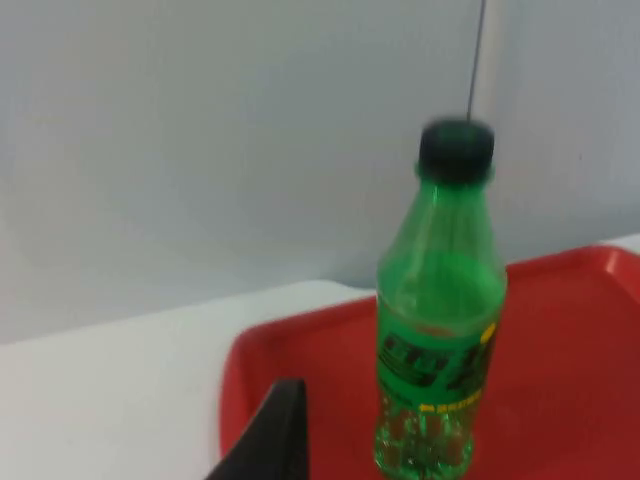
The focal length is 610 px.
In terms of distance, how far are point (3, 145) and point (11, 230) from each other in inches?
2.69

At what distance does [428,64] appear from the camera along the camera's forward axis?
436 mm

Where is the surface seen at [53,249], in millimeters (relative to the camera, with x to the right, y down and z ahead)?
(-197, -1, 450)

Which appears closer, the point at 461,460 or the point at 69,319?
the point at 461,460

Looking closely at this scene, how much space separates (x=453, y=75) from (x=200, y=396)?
0.985 feet

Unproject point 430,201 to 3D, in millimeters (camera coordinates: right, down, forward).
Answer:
(44, -21, 255)

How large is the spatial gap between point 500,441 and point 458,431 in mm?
84

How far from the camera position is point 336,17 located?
39.5 centimetres

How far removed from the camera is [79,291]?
0.48 meters

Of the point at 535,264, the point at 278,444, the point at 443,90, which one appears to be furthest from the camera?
the point at 535,264

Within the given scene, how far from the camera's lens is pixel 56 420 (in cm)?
44.5

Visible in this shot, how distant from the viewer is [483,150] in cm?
23.7

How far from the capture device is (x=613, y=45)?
0.47 m

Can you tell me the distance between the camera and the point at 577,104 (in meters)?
0.50

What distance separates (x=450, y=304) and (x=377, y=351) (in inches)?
2.53

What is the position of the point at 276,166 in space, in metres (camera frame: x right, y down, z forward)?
(-0.035, -0.063, 0.457)

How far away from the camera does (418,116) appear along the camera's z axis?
1.519 ft

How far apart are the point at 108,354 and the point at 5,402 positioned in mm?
78

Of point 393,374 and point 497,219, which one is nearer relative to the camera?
point 393,374

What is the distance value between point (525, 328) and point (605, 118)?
18.9 centimetres

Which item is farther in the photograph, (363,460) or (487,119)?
(487,119)

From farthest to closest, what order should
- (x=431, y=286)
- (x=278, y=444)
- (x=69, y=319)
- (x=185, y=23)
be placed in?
(x=69, y=319), (x=185, y=23), (x=431, y=286), (x=278, y=444)

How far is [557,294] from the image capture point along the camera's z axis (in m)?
0.52
